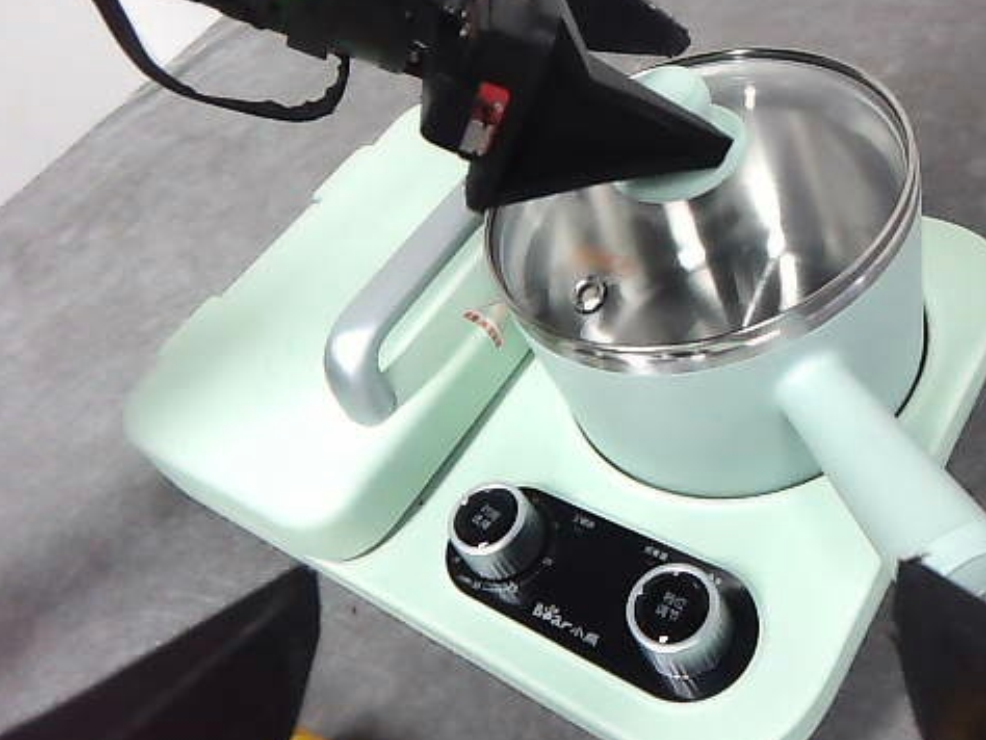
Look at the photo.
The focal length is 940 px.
**Tell me the distance between the camera and the steamer at (735, 391). A rough figure will do.**
about 304 millimetres

**How far is the steamer at (735, 391) laterally from where the fingertips are? A rough figure will do.**
42 millimetres right

